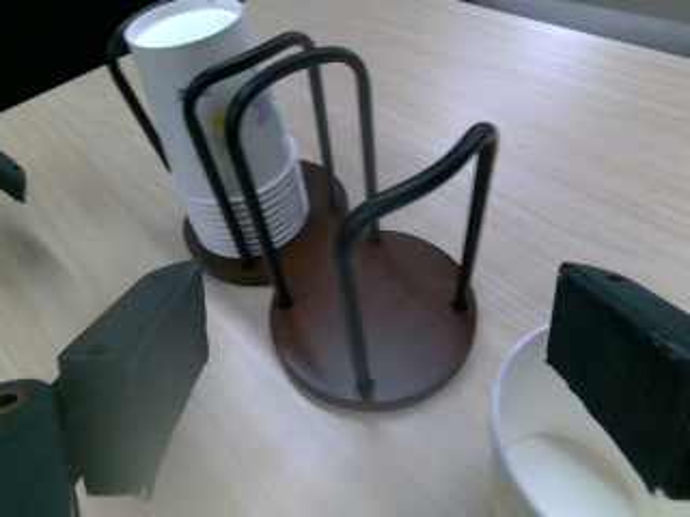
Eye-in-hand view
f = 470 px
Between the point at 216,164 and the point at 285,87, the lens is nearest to the point at 216,164.
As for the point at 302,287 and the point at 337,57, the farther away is the point at 302,287.
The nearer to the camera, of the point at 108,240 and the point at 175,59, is the point at 175,59.
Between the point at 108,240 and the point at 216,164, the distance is 5 inches.
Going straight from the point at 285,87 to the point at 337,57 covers 10 inches.
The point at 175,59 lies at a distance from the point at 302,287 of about 5 inches.
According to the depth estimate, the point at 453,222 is 11 inches from the camera.
